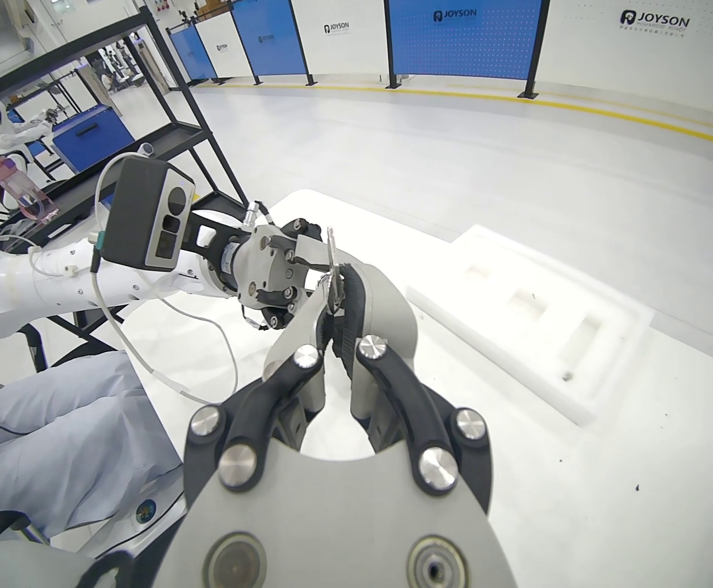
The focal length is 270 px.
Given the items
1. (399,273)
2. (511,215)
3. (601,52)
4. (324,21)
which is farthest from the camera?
(324,21)

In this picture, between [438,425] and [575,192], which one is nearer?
[438,425]

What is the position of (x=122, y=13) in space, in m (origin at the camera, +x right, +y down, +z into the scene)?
(-3.494, -4.257, 3.644)

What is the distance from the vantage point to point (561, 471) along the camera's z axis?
293mm

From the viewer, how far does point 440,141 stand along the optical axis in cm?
210.8

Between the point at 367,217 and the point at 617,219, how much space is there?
1.487 metres

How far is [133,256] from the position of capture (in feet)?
0.519

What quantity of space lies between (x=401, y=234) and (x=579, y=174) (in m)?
1.706

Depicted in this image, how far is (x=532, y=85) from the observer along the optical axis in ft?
7.868

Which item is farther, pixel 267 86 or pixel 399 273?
pixel 267 86

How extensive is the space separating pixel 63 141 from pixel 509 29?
11.920 feet

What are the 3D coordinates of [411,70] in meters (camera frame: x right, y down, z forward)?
(0.792, -2.569, 3.073)

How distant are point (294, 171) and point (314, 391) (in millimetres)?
2395

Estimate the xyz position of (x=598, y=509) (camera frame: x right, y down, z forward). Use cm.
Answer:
(29.0, 25.8, 26.2)

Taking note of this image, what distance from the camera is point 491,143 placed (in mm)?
1938

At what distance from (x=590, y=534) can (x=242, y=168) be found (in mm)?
2881

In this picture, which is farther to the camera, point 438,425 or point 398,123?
point 398,123

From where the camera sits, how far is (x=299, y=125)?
292.4 cm

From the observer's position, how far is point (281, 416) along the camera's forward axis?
7.4 centimetres

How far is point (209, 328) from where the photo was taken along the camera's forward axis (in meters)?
0.533

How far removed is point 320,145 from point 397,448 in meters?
2.771

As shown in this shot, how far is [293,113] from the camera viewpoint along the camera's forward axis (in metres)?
3.218

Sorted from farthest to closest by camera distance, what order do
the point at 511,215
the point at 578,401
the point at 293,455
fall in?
the point at 511,215
the point at 578,401
the point at 293,455
